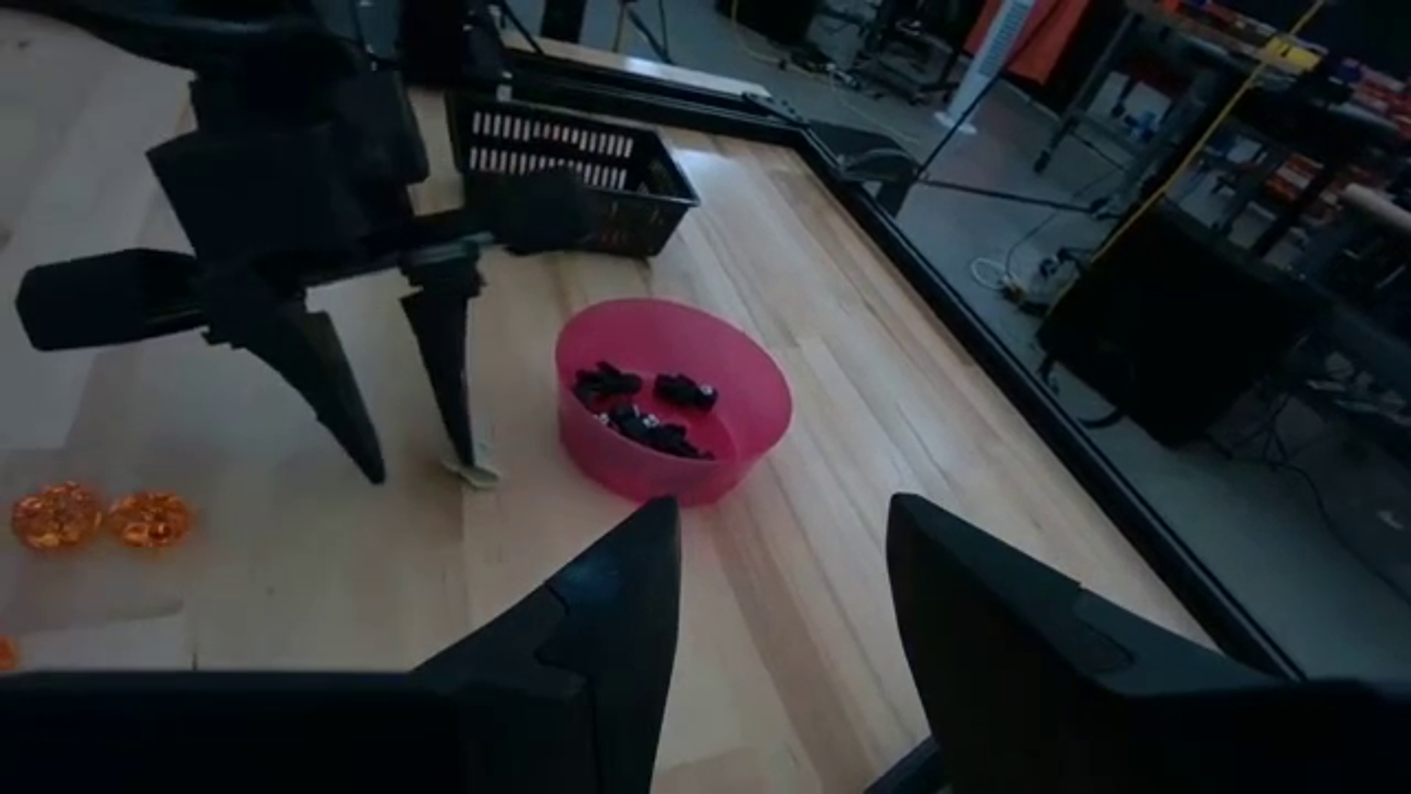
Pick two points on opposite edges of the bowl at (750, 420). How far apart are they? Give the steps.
True span: about 11.8 cm
Opposite edges: (558, 402), (790, 402)
Span in the image = 790 - 558 = 232 px
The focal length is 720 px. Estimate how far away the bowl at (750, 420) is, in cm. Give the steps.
Distance = focal length * true span / span in the image = 720 * 11.8 / 232 = 36.6 cm
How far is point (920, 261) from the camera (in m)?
0.619
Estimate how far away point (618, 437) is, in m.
0.315
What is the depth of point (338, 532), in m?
0.285
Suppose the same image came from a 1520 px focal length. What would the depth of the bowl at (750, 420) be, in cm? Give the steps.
Distance = focal length * true span / span in the image = 1520 * 11.8 / 232 = 77.3 cm
